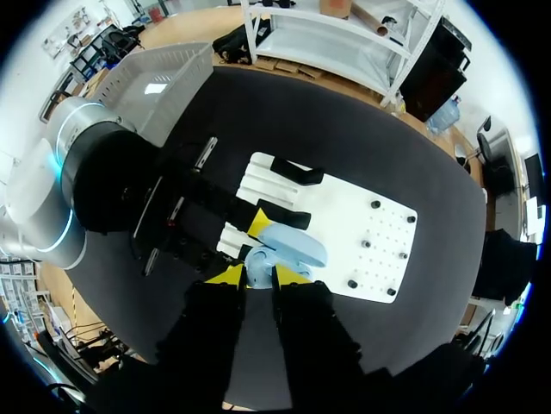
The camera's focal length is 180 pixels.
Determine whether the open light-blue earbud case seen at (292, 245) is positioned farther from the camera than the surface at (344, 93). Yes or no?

no

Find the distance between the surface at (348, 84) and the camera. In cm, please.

112.7 cm

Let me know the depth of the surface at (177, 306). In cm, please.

23.1 cm

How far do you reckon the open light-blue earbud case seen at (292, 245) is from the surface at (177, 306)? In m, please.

0.243 m

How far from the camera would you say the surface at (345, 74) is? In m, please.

1.000 m

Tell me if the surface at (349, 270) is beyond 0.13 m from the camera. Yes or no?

yes

